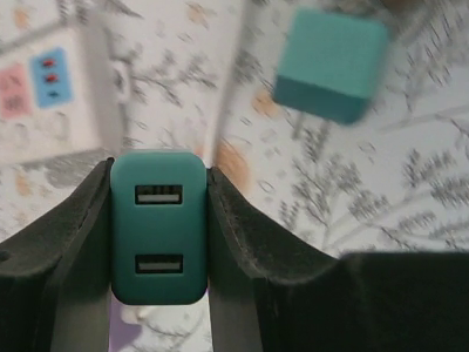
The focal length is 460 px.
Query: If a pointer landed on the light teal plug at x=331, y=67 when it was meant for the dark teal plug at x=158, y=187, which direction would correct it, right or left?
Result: left
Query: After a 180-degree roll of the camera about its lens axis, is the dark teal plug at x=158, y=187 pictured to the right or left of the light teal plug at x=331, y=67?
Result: right
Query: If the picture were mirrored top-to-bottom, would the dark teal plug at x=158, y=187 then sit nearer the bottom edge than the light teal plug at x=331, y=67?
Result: no
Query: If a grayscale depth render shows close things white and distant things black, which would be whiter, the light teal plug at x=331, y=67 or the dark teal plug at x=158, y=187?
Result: the dark teal plug
